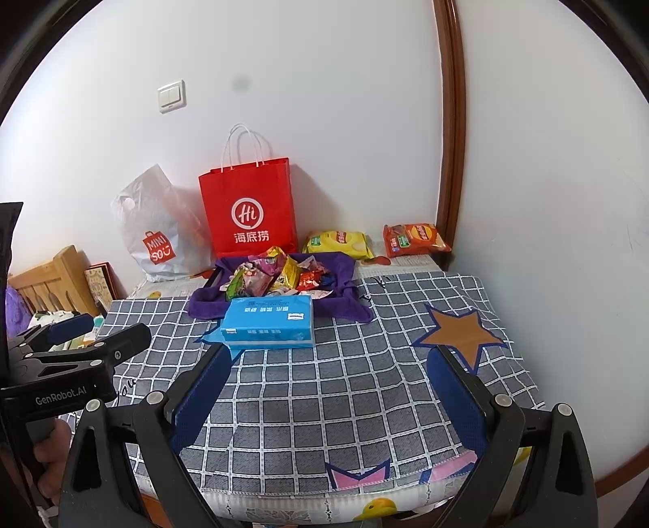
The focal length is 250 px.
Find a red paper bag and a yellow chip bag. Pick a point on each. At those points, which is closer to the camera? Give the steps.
Red paper bag: pixel (250, 207), depth ≈ 58.8 cm
Yellow chip bag: pixel (339, 243), depth ≈ 68.7 cm
Depths: 58.8 < 68.7
Closer to the camera: red paper bag
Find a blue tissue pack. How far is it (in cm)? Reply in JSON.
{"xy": [270, 321], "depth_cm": 39.9}
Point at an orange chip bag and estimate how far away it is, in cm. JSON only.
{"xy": [414, 240], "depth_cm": 69.8}
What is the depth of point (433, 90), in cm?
53.3
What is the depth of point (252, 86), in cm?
49.9
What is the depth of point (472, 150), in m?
0.549
